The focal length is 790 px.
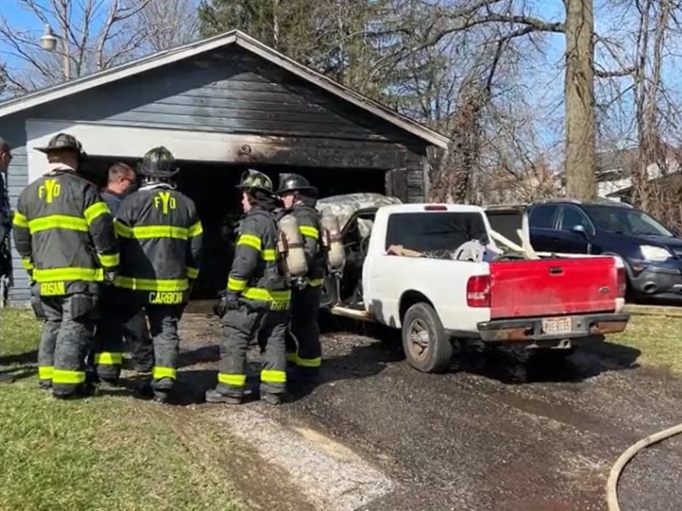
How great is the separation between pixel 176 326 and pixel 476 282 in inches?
109

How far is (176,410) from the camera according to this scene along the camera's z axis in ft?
21.1

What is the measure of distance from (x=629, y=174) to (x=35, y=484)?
22017 millimetres

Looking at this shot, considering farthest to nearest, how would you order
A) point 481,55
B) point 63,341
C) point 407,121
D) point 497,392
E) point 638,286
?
point 481,55 > point 407,121 > point 638,286 > point 497,392 > point 63,341

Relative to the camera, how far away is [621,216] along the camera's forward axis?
13938 mm

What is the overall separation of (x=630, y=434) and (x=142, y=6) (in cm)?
2192

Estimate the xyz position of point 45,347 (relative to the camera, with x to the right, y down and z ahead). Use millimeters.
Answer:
(-2433, 757, 6480)

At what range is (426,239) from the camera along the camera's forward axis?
30.1 feet

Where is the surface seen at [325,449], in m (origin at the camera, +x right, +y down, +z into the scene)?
(-0.11, 1.40, 5.68)

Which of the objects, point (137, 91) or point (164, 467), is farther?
point (137, 91)

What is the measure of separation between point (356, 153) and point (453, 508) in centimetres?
1068

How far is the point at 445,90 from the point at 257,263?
26.7 meters

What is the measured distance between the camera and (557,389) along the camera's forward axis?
306 inches

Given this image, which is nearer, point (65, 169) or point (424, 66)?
point (65, 169)

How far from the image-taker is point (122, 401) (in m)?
6.33

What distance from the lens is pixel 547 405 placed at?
716cm

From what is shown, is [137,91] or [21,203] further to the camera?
[137,91]

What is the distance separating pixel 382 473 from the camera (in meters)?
5.23

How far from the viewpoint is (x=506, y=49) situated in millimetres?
21870

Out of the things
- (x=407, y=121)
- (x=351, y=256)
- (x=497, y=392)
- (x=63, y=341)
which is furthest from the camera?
(x=407, y=121)

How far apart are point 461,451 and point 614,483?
1.16 metres

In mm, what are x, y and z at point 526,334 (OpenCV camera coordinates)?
(1754, 744, 7426)

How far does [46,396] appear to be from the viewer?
634 centimetres
